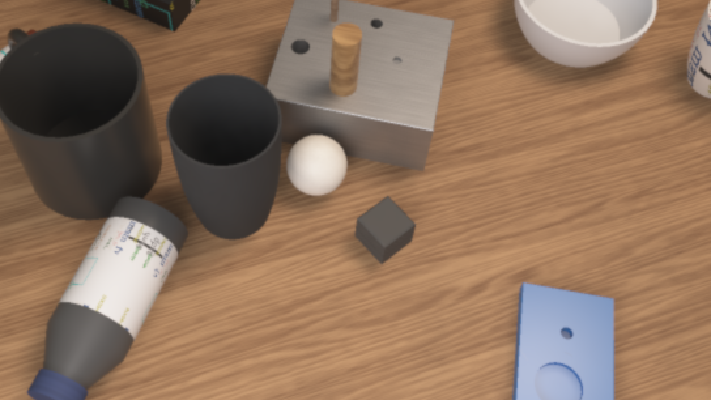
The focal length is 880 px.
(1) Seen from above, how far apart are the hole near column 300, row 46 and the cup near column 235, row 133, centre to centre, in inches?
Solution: 4.2
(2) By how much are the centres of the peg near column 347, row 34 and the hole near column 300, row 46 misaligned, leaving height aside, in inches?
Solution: 1.7
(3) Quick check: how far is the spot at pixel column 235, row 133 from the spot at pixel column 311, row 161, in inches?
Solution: 2.0
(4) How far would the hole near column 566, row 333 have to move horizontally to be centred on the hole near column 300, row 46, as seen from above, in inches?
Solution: 9.7
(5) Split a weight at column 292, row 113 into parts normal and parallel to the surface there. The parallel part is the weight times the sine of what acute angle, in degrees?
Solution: 90
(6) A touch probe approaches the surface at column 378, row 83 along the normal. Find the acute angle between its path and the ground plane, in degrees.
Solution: 90
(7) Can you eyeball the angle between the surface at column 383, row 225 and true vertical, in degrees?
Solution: 90
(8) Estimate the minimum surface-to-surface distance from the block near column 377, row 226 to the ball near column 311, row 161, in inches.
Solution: 1.1
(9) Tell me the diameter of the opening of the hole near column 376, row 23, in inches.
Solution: 0.3
